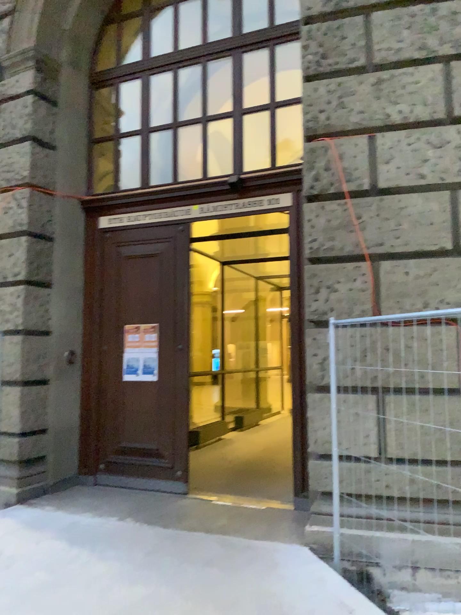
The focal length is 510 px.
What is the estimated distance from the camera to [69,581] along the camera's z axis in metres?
3.24

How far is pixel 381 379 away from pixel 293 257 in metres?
1.18

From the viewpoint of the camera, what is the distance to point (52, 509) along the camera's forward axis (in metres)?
4.64

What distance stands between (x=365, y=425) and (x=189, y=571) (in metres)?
1.57

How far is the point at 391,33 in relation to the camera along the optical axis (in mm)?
4070

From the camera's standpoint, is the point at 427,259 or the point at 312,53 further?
the point at 312,53

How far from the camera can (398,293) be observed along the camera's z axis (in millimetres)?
3854

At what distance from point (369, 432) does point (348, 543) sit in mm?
762

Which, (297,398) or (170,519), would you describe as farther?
(170,519)

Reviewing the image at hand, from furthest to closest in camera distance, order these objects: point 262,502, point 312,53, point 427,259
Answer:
point 262,502
point 312,53
point 427,259

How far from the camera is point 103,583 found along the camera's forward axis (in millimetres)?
3211

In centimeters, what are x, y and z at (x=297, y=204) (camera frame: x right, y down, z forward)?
(55, -77, 409)

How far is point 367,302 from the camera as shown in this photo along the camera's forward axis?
12.8 ft

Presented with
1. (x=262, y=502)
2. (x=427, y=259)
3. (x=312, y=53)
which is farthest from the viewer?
(x=262, y=502)

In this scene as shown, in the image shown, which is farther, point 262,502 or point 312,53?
point 262,502

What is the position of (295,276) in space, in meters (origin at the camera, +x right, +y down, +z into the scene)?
(0.52, -0.19, 4.04)

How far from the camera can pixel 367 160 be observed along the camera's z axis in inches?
158

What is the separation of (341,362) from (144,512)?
2288 mm

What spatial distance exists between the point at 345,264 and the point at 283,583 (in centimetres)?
227

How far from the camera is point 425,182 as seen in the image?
12.7 feet

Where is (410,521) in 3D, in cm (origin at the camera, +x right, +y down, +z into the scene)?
(127, 154, 357)

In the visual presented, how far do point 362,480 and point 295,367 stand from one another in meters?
0.94

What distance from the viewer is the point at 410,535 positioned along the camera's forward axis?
3289 mm
